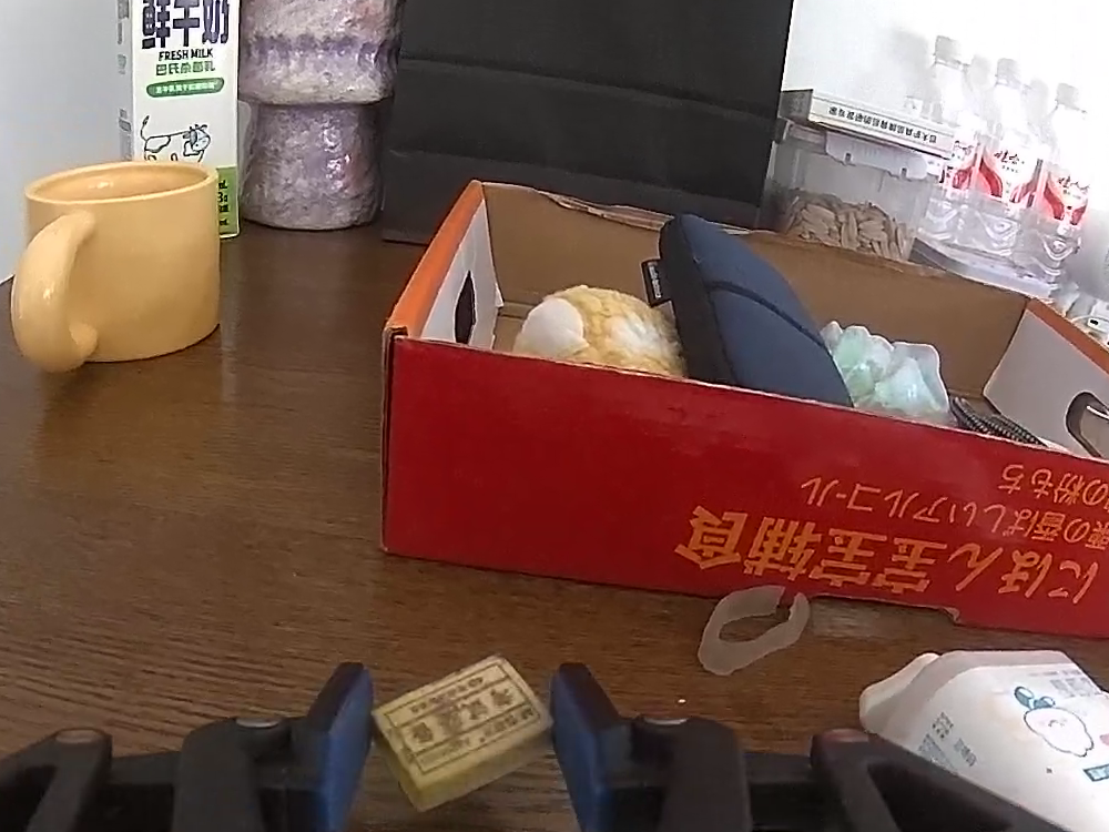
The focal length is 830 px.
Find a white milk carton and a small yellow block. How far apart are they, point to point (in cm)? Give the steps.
White milk carton: at (182, 7), depth: about 44.1 cm
Small yellow block: at (478, 722), depth: about 14.4 cm
Gap in the image plane: about 38.7 cm
Depth gap = 44.1 - 14.4 = 29.7 cm
Straight-line distance = sqrt(gap in the image plane^2 + depth gap^2) = sqrt(38.7^2 + 29.7^2) = 48.8 cm
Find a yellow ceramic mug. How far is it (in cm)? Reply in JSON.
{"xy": [114, 277], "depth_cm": 33.0}
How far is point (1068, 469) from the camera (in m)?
0.203
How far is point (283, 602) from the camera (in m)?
0.228
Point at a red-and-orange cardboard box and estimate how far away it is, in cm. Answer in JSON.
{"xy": [515, 463], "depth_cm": 22.6}
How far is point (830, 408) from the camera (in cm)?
20.4
